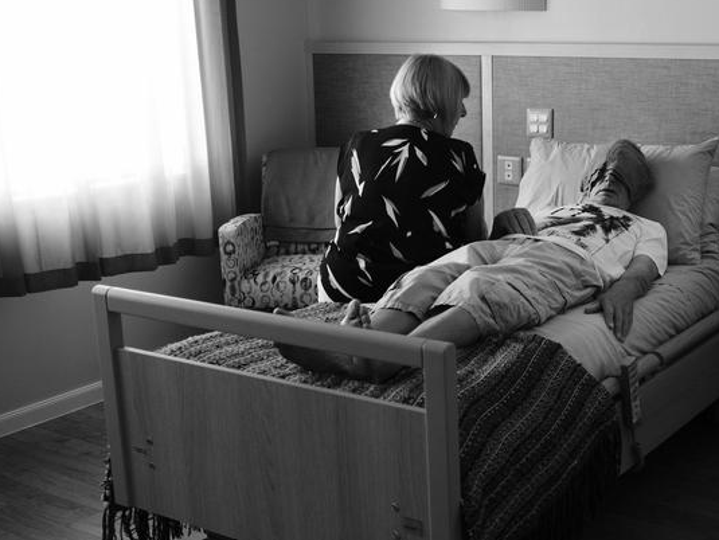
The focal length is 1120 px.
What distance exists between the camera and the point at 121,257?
394 centimetres

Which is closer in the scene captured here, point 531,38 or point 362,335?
point 362,335

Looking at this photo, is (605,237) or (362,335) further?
(605,237)

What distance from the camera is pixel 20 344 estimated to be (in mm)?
3740

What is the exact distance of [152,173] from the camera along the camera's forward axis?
4040 mm

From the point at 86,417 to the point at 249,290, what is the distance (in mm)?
723

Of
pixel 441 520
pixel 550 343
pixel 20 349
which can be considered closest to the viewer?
pixel 441 520

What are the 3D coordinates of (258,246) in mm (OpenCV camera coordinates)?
(-381, -89, 4229)

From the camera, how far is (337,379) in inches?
94.1

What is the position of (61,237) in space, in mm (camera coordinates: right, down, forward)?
(-989, -109, 3708)

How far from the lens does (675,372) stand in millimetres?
2938

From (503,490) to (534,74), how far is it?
7.09ft

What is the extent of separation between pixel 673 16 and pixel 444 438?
7.20 ft

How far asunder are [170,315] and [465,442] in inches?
27.5

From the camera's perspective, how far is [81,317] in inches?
155

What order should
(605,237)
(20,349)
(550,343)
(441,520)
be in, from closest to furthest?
(441,520), (550,343), (605,237), (20,349)

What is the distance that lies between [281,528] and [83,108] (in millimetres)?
1972

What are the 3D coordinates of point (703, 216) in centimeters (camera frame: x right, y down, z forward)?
(107, -16, 348)

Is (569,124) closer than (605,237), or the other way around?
(605,237)

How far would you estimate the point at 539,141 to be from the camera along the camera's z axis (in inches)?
150

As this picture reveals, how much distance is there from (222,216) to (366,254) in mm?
1579

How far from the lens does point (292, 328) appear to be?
2.22 metres

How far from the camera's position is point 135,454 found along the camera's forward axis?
8.54ft
